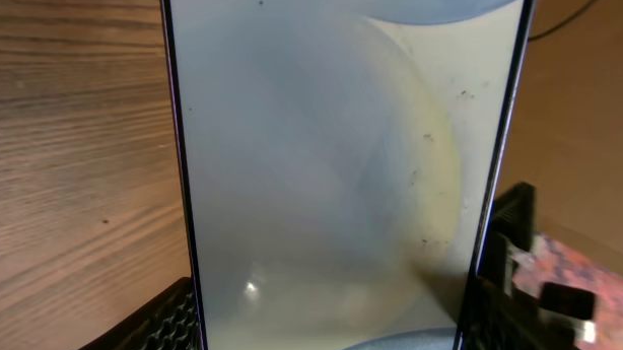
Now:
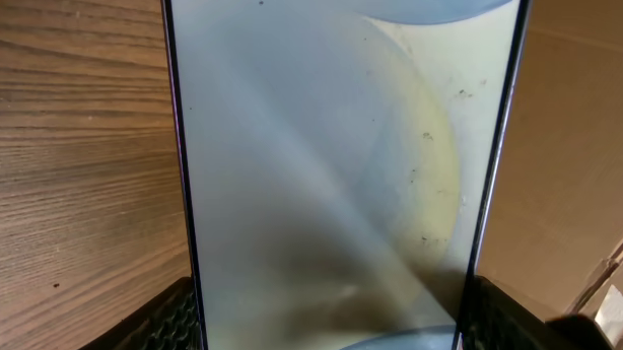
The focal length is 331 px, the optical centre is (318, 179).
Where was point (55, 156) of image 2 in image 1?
[80, 77]
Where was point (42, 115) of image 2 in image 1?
[56, 24]
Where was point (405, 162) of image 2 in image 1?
moved
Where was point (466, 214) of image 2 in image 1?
moved
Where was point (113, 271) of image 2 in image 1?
[160, 209]
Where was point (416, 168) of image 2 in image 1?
moved
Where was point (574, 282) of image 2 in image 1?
out of view
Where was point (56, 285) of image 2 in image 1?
[105, 222]
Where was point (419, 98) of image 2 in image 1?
moved
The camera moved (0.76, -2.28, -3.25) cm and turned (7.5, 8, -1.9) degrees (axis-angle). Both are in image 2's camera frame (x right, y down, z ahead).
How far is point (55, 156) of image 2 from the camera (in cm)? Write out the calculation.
Match in image 1: (80, 77)
Lens distortion: small
Without the rotation = (80, 77) rotated by (-7.5, -8, 1.9) degrees = (15, 105)
Shift in y = 105 - 156 = -51 px
Pixels from centre = 105 - 179 = -74 px
Depth = (focal length × move down - pixels from centre × move ahead) / shift = (331 × (-2.28) - (-74) × (-3.25)) / (-51) = (-754.68 - 240.5) / (-51) = -995.18 / (-51) = 19.5 cm
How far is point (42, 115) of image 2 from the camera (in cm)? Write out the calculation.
Match in image 1: (56, 24)
Lens distortion: small
Without the rotation = (56, 24) rotated by (-7.5, -8, 1.9) degrees = (-5, 48)
Shift in y = 48 - 115 = -67 px
Pixels from centre = 48 - 179 = -131 px
Depth = (focal length × move down - pixels from centre × move ahead) / shift = (331 × (-2.28) - (-131) × (-3.25)) / (-67) = (-754.68 - 425.75) / (-67) = -1180.43 / (-67) = 17.6 cm
